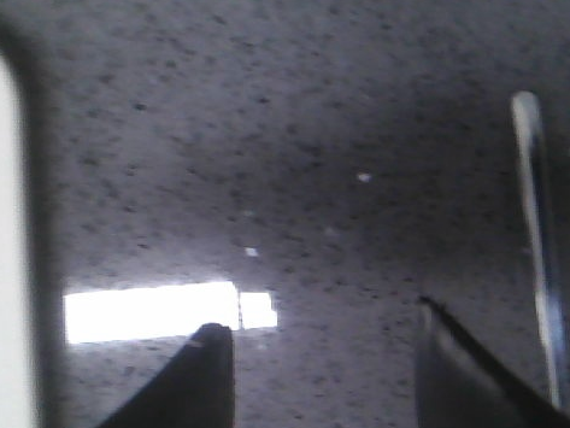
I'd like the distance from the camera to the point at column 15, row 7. 19.6 centimeters
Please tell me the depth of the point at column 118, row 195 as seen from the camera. 20.3 centimeters
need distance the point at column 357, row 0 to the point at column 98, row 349 14.6 centimeters
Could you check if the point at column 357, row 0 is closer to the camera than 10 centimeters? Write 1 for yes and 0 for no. 0
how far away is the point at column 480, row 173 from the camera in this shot 19.9 centimeters
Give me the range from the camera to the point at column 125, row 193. 20.2 centimeters
